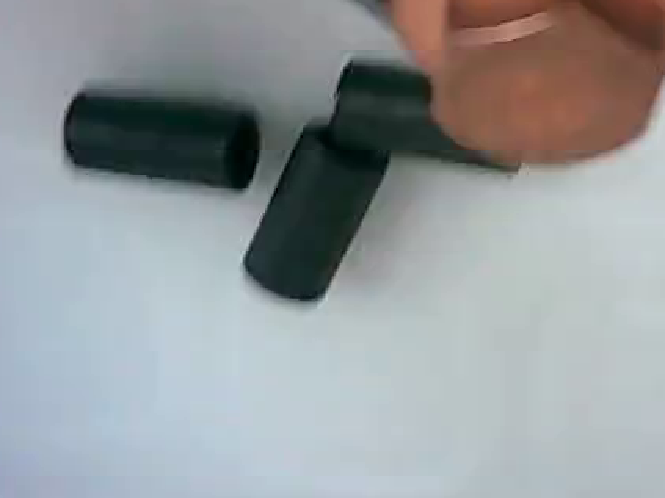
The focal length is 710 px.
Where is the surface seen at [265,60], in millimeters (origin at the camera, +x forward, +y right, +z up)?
(287, -27, 77)

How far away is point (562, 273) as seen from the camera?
11.65 inches

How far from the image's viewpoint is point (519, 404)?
280 mm

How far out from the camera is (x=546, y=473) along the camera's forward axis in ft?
0.907

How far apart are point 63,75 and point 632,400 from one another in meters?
0.256

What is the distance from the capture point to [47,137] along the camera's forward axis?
26.2 centimetres

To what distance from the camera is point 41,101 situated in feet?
0.866

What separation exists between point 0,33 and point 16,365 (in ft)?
0.403

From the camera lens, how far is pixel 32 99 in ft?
0.864

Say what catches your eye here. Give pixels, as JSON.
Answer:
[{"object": "hex-headed bolt", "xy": [546, 30]}]

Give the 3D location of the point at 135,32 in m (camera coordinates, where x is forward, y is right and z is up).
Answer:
(0.278, -0.078, 0.086)

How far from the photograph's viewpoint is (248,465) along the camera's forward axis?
0.253m

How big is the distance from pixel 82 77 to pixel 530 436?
219 millimetres

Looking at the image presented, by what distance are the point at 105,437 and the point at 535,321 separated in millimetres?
166

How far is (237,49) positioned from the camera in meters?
0.285
